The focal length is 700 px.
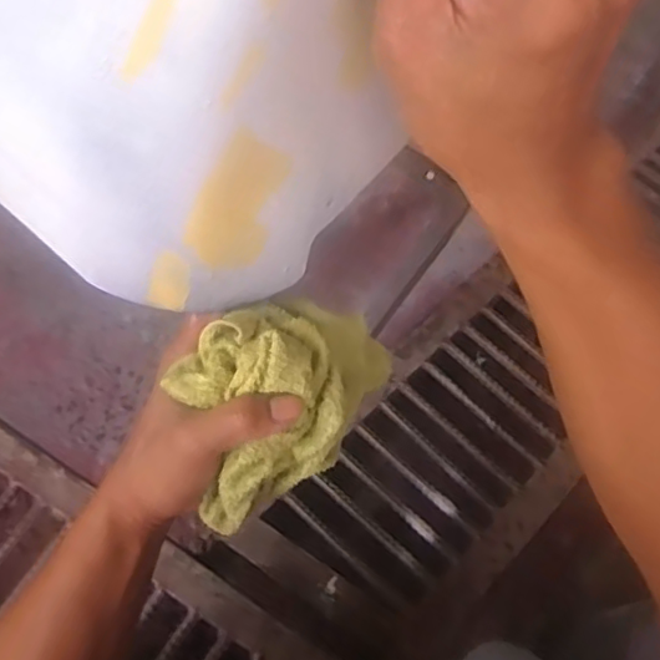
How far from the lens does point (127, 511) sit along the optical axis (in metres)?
0.382

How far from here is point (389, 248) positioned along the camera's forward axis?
1.155 m

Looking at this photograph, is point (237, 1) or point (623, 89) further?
point (623, 89)

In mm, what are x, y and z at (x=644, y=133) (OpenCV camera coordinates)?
(608, -381, 1358)

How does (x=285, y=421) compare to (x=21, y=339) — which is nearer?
(x=285, y=421)

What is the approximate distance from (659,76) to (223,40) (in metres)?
1.380

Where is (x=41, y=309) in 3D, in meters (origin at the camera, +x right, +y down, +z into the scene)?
(-0.457, -0.033, 1.092)

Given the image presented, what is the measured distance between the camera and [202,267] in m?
0.343

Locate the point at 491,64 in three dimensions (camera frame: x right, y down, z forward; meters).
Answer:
(0.050, -0.083, 0.214)

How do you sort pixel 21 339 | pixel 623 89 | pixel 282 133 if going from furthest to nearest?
pixel 623 89 > pixel 21 339 > pixel 282 133

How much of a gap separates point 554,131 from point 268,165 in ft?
0.405

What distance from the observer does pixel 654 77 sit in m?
1.378

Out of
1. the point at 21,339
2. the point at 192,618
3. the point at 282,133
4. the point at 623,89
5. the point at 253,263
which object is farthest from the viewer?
the point at 623,89

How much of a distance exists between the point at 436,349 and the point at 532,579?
345 millimetres

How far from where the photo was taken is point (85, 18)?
259 mm

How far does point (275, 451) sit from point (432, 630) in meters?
0.656

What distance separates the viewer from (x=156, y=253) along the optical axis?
336 millimetres

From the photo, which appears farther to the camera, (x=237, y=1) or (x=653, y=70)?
(x=653, y=70)

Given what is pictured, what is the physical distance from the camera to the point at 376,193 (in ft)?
4.032

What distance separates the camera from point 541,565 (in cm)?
98.1

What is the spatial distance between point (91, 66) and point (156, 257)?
0.098 meters

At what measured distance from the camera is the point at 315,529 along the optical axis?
3.156ft

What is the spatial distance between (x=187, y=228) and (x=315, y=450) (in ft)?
0.462
